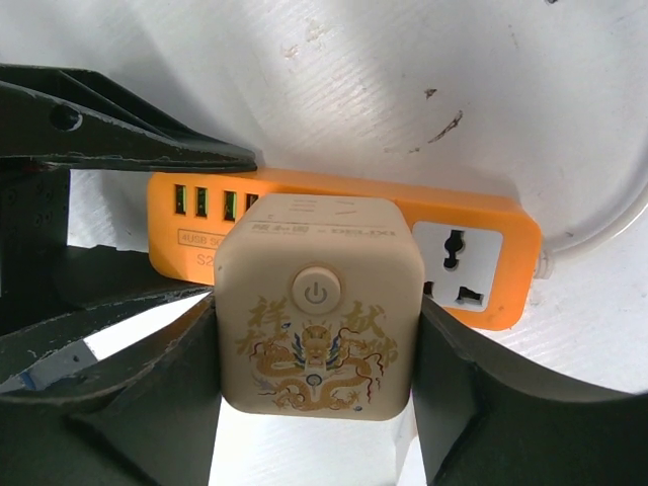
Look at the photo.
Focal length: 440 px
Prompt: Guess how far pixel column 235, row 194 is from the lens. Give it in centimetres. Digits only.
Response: 17.6

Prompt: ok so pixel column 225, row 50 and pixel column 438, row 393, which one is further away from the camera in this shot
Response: pixel column 225, row 50

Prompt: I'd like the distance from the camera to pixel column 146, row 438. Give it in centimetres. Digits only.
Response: 7.2

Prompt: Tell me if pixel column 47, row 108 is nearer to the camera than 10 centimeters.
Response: no

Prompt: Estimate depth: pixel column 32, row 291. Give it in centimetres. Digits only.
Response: 16.6

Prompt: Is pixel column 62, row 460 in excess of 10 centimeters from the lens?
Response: no

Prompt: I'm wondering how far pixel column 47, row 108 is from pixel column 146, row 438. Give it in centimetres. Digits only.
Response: 10.4

